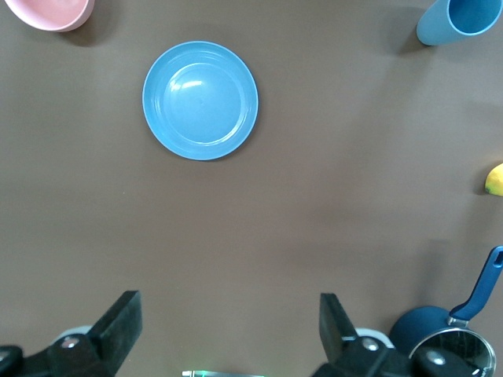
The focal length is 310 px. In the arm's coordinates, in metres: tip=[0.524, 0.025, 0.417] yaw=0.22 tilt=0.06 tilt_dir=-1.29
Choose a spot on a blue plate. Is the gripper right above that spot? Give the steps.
Blue plate: at (200, 89)
Where the gripper would land: (244, 181)
Error right in the image ≈ -0.077 m
Error up in the image ≈ 0.166 m
Image right, in the arm's axes = (cos(yaw), sin(yaw)) = (cos(0.22), sin(0.22)) = (0.976, 0.218)
Image up, in the arm's axes = (-sin(yaw), cos(yaw)) = (-0.218, 0.976)
Move = error right × image right + error up × image up = -0.077 × (0.976, 0.218) + 0.166 × (-0.218, 0.976) = (-0.111, 0.145) m
Target = tip + move = (0.524, 0.025) + (-0.111, 0.145) = (0.413, 0.170) m
Distance to move = √((-0.111)² + 0.145²) = 0.183 m
Lined up (within 0.02 m)? 0.183 ≥ 0.02, so no
